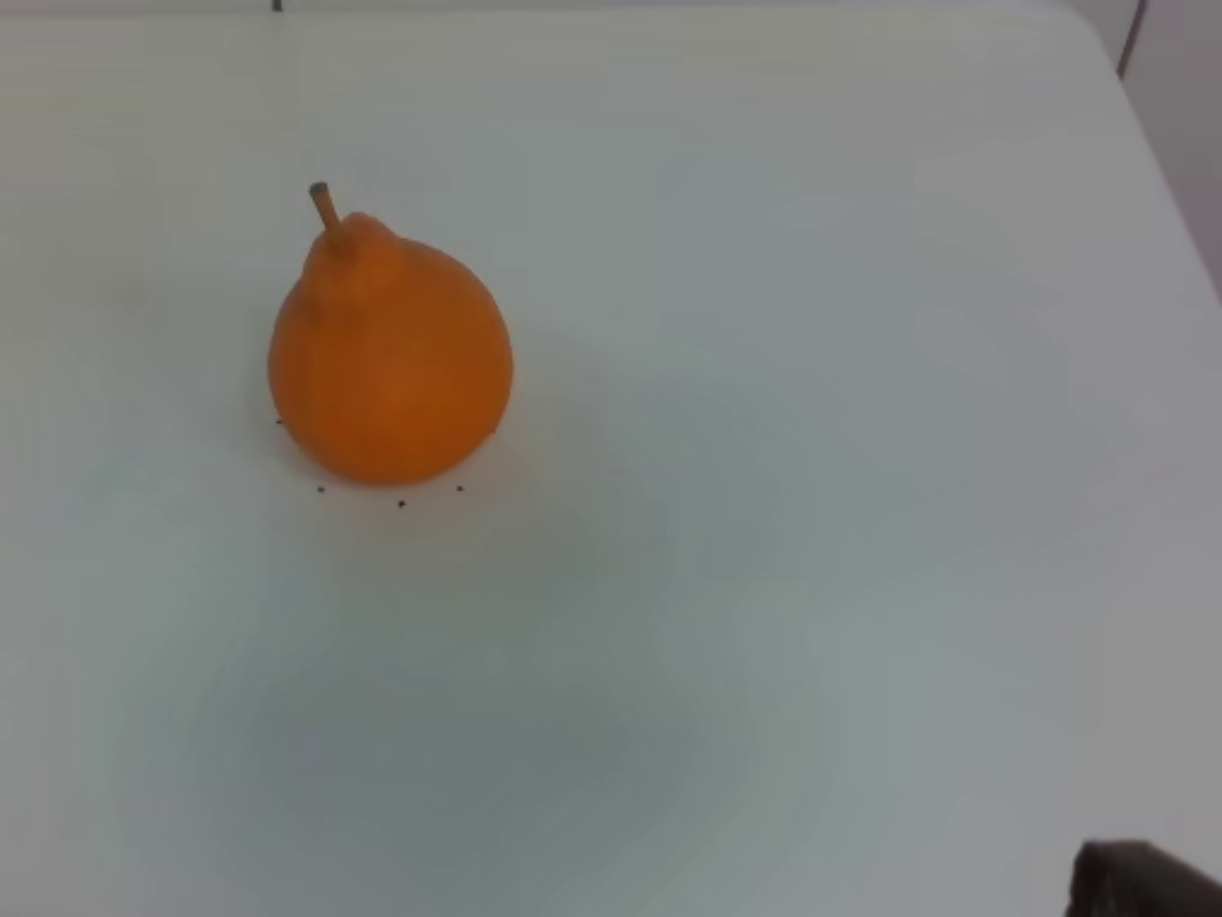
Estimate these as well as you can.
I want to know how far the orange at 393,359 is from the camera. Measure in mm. 440 mm.
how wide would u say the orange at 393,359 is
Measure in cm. 7.6 cm.
